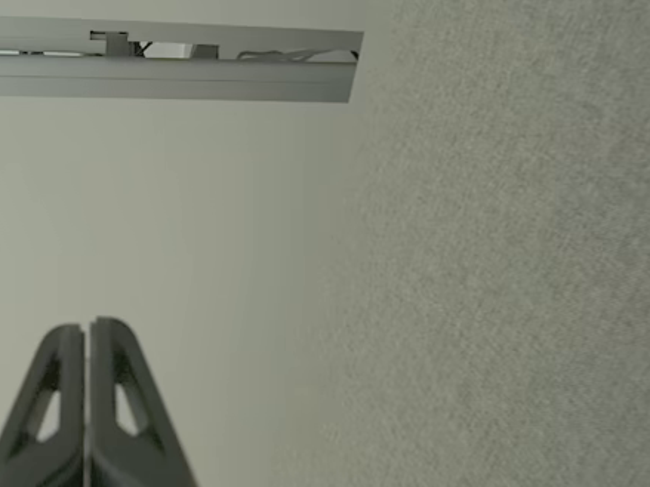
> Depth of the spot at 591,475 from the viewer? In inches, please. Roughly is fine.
9 inches.
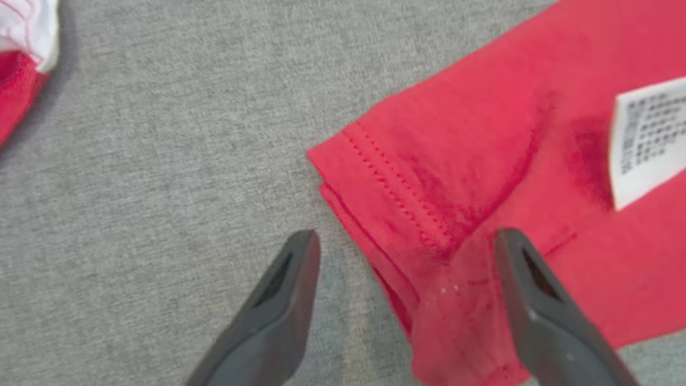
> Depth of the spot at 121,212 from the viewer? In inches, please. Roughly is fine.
6 inches.
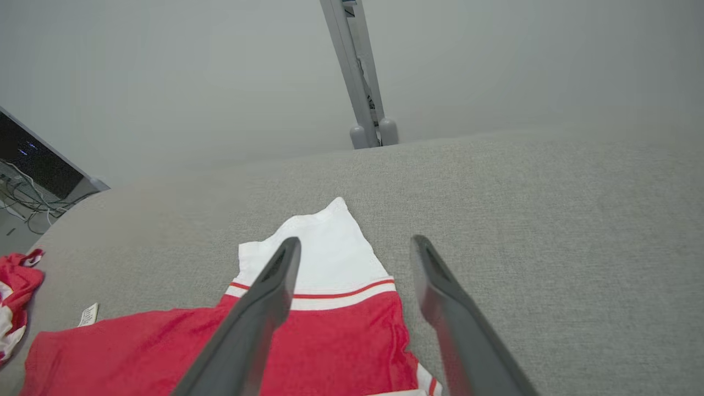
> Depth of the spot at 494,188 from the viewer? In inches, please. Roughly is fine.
11 inches.
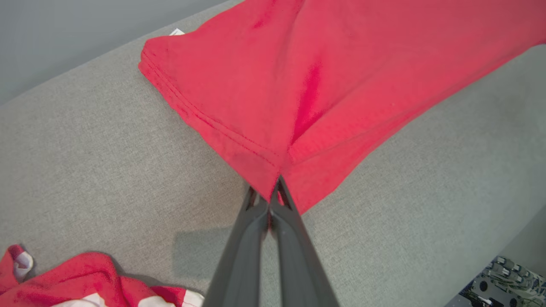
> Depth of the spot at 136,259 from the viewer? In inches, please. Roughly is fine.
8 inches.
